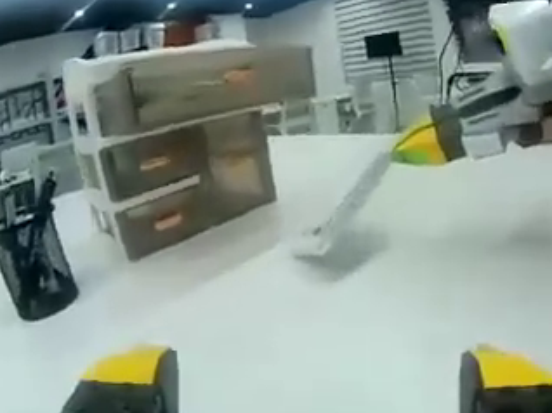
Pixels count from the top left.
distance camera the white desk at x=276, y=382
In camera coordinates, the white desk at x=276, y=382 has a depth of 20.0cm.
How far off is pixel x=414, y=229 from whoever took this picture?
From the viewpoint of this photo, pixel x=414, y=229 is 35.7cm away.
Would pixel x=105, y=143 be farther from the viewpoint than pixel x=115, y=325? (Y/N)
Y
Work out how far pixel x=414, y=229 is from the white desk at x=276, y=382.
The direct distance between pixel x=414, y=229 and the white desk at x=276, y=382 works out to 22.6cm.
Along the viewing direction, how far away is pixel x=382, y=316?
The depth of pixel x=382, y=316 is 23.8cm.
